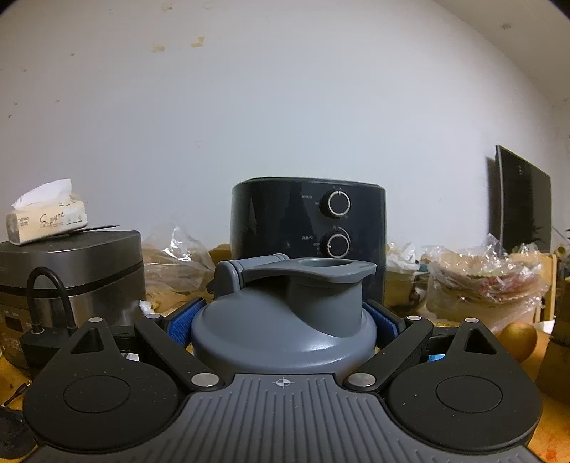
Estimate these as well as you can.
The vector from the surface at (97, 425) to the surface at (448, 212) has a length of 119.0 centimetres.
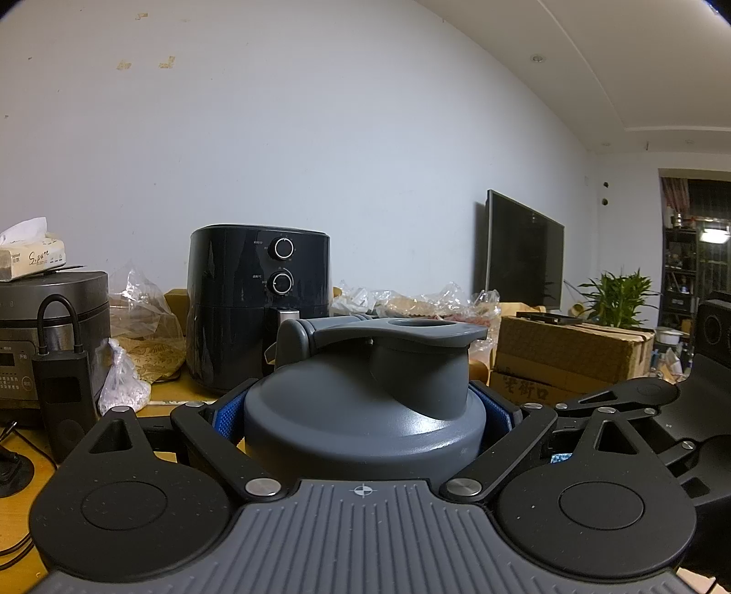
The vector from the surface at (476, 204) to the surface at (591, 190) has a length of 198.2 centimetres.
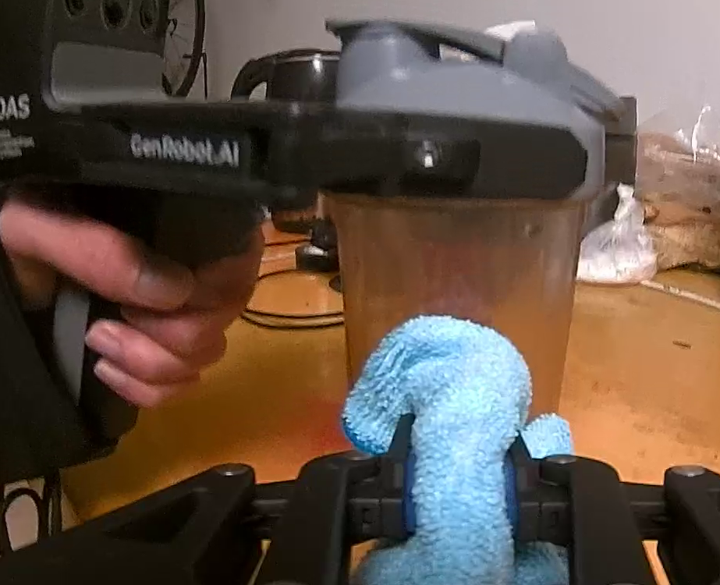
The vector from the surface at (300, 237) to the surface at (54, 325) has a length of 61.9 centimetres.
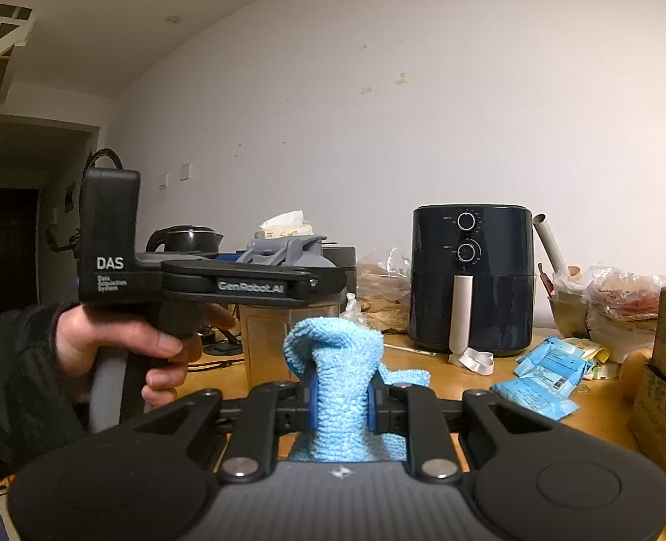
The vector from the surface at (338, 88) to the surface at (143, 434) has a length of 135.6 centimetres.
